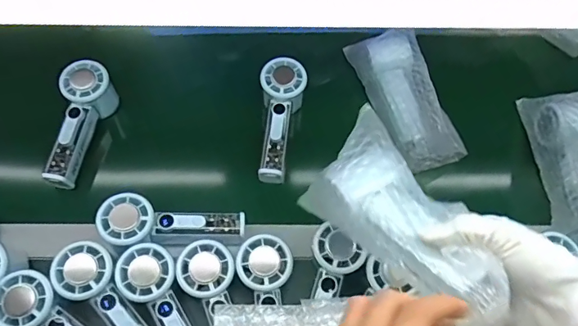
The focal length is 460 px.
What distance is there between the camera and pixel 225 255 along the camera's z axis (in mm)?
470

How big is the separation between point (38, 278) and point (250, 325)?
0.216m

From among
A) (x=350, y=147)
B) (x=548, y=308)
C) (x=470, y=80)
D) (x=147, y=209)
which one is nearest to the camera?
(x=548, y=308)

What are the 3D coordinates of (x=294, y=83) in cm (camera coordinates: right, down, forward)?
(0.7, -10.0, 57.4)

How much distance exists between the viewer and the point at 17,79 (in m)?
0.750

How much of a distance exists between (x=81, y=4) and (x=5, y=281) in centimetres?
35.8

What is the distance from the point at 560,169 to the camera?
0.542 meters

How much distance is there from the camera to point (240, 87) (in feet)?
2.219

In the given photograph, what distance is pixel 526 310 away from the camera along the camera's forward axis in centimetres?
29.0

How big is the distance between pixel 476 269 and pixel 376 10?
172 mm

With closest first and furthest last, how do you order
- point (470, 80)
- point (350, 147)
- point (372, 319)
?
point (372, 319)
point (350, 147)
point (470, 80)

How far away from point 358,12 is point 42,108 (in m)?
0.751

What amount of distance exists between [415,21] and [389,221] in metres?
0.159

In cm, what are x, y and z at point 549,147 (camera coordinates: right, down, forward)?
(32.9, -1.9, 57.9)

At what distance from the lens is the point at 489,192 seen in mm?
737

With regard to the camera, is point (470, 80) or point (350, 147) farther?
point (470, 80)

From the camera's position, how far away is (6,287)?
1.449 ft

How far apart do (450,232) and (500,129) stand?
1.667ft

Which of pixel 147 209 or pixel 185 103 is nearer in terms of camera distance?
pixel 147 209

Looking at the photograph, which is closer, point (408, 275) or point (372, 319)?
point (372, 319)

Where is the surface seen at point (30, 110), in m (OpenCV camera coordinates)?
(-0.438, -0.088, 0.776)

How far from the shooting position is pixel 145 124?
670 millimetres

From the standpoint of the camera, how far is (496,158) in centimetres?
75.0
